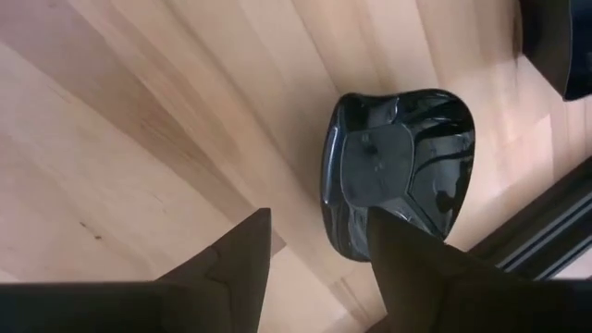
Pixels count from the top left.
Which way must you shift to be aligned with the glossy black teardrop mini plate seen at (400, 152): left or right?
right
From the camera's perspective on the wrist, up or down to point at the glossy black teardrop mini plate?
up
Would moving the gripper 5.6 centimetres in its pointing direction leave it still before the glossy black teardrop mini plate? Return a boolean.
false
